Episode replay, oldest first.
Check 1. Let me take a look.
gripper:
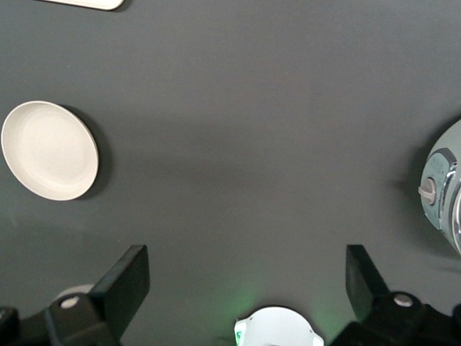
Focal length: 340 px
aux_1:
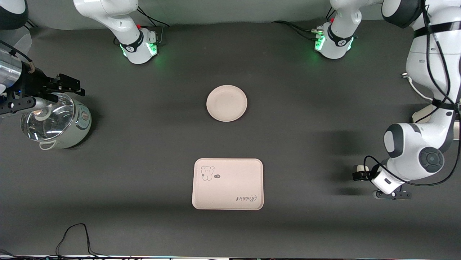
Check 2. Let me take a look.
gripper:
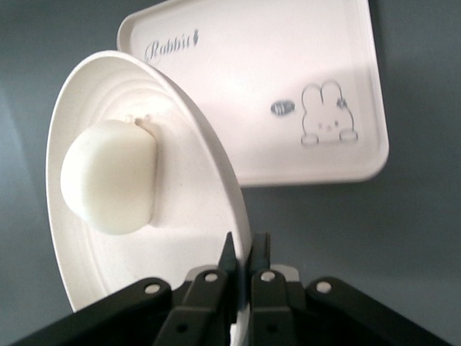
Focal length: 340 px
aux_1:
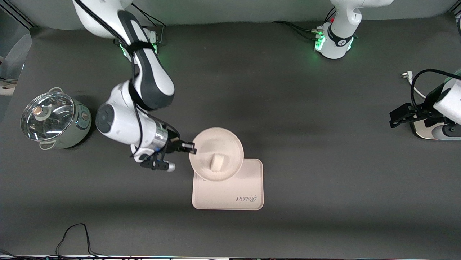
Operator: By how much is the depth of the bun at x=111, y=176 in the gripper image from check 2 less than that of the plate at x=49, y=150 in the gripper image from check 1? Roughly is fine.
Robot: 479 millimetres
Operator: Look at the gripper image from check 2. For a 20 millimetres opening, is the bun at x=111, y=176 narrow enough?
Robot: no
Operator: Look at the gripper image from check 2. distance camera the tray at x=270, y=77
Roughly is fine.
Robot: about 360 millimetres
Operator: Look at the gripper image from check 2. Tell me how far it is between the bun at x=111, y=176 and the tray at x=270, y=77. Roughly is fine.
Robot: about 218 millimetres
